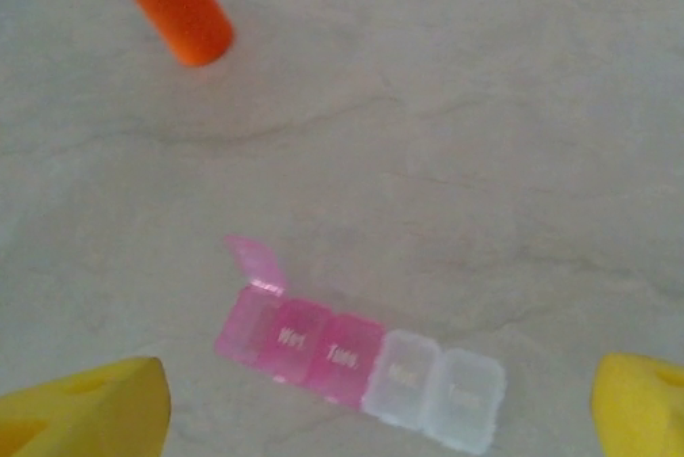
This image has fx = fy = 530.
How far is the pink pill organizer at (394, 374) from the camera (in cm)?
26.7
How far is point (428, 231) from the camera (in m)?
0.302
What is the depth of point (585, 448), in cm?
22.8
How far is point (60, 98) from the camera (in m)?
0.463
